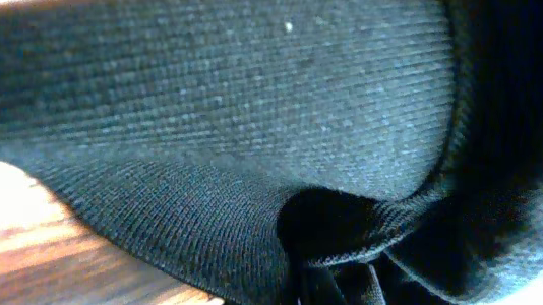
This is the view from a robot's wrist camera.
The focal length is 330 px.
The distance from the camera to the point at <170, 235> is 7.2 cm.
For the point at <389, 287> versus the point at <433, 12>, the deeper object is the point at <389, 287>.
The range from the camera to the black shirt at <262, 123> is 6.9 cm.
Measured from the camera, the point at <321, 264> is 8.4 cm away.
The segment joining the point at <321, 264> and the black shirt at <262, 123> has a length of 4.0 cm.
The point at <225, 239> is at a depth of 7.8 cm.
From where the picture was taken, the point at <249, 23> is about 6.4 cm away.
